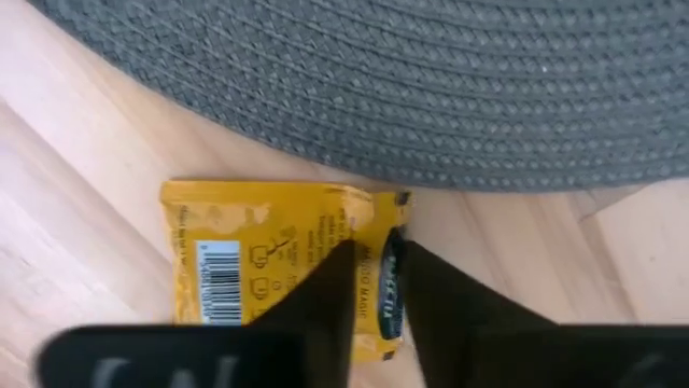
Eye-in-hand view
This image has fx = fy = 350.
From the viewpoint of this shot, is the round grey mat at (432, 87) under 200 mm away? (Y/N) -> Y
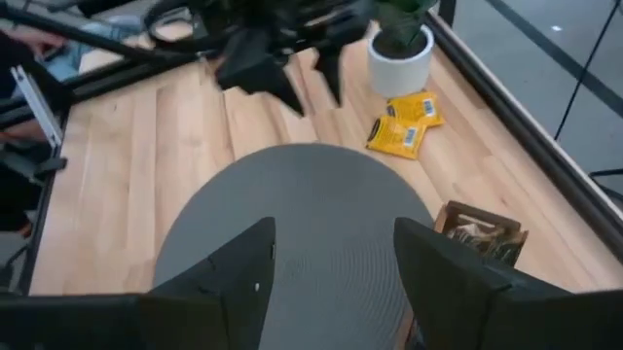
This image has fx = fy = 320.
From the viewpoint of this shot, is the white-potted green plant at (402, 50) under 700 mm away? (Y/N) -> Y
